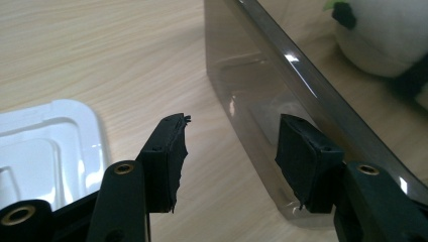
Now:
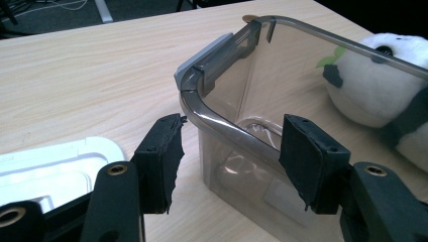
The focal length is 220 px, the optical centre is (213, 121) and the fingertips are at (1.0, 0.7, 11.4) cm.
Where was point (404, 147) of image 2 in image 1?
[425, 97]
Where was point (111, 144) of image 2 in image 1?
[83, 108]
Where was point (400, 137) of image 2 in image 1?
[424, 83]
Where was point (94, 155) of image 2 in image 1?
[62, 121]
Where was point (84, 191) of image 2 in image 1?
[51, 161]
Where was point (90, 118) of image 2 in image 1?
[59, 80]
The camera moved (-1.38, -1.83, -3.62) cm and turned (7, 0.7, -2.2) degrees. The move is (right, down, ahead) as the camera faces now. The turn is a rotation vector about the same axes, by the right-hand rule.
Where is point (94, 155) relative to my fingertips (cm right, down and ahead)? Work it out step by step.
Same point in image 1: (62, 121)
Lens distortion: small
Without the rotation = (62, 121) rotated by (-7, -0.7, 2.2) degrees = (57, 142)
Parallax in x = 57 − 94 = -37 px
Pixels from centre = 57 − 213 = -156 px
Depth = (focal length × move right − pixels from centre × move ahead) ÷ parallax = (220 × (-1.38) − (-156) × (-3.62)) ÷ (-37) = (-303.6 − 564.72) ÷ (-37) = -868.32 ÷ (-37) = 23.5 cm
Right of the camera ≈ -12.9 cm
Down from the camera ≈ 3.7 cm
Offset = (right, down, depth) − fingertips = (-12.9, 3.7, 23.5) − (1.0, 0.7, 11.4) = (-13.9, 3.0, 12.1) cm
If I closed now, would that point be between the fingertips? no
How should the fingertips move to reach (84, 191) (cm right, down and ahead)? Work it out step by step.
Same point in image 1: (51, 161)
Lens distortion: small
Without the rotation = (51, 161) rotated by (-7, -0.7, 2.2) degrees = (40, 183)
Parallax in x = 40 − 84 = -44 px
Pixels from centre = 40 − 213 = -173 px
Depth = (focal length × move right − pixels from centre × move ahead) ÷ parallax = (220 × (-1.38) − (-173) × (-3.62)) ÷ (-44) = (-303.6 − 626.26) ÷ (-44) = -929.86 ÷ (-44) = 21.1 cm
Right of the camera ≈ -12.6 cm
Down from the camera ≈ 6.8 cm
Offset = (right, down, depth) − fingertips = (-12.6, 6.8, 21.1) − (1.0, 0.7, 11.4) = (-13.6, 6.1, 9.7) cm
If I closed now, would that point be between the fingertips? no
